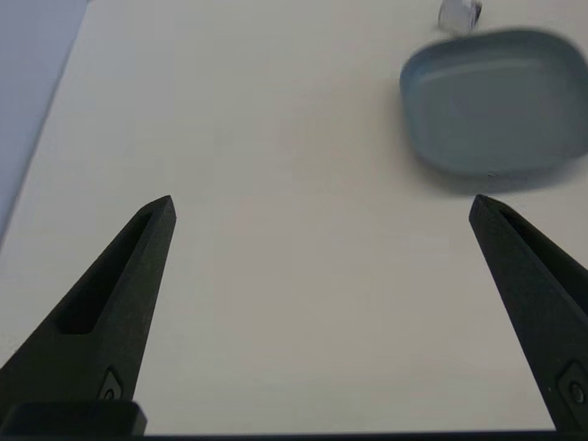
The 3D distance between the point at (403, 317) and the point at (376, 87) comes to 0.206 meters.
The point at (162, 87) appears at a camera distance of 0.420 meters.
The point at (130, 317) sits 0.084 meters from the camera.
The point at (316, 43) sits 0.397 meters from the camera.
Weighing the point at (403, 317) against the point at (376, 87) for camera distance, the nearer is the point at (403, 317).
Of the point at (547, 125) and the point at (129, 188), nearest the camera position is the point at (547, 125).
